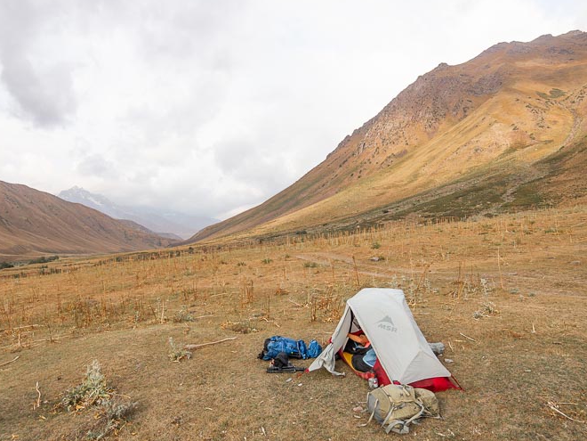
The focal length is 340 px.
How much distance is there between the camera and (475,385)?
23.6 ft

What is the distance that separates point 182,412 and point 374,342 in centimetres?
427

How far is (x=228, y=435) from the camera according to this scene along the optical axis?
18.8ft

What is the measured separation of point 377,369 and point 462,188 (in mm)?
65174

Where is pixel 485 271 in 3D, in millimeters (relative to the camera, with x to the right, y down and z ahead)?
(9107, 2441, 18280)

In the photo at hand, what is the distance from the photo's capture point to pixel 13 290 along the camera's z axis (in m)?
21.8

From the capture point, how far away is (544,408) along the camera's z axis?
6.36m

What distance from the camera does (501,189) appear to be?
187ft

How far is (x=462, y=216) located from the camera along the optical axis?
49904 mm

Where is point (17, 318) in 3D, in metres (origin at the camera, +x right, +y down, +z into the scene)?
(-12.08, 4.27, 13.22)

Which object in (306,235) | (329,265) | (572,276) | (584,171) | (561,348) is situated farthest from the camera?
(306,235)

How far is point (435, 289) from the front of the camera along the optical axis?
15345 mm

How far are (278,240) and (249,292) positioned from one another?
43059 mm

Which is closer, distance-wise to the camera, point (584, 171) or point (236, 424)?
point (236, 424)

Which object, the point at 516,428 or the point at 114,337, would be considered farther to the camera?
the point at 114,337

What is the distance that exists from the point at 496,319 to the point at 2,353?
14618 mm

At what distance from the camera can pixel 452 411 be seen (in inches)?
255

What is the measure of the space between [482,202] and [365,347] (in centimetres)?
5201

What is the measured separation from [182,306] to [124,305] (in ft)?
10.9

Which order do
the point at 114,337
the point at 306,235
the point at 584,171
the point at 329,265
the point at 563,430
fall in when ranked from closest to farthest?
the point at 563,430
the point at 114,337
the point at 329,265
the point at 584,171
the point at 306,235

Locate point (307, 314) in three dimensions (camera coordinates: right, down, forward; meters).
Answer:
(0.33, 3.36, 12.44)

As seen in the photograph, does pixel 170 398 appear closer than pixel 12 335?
Yes

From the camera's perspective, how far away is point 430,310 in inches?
477
